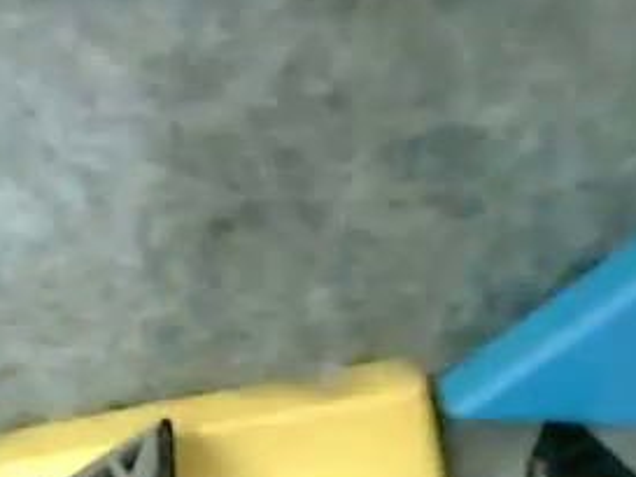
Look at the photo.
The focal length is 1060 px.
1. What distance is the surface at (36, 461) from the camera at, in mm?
109 mm.
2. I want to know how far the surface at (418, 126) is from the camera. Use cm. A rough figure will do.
9 cm.
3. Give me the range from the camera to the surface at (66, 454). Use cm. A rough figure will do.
11 cm.
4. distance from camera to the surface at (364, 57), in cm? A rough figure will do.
9 cm.
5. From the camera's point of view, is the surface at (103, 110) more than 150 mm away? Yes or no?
No.
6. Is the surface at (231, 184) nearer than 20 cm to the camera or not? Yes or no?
Yes.
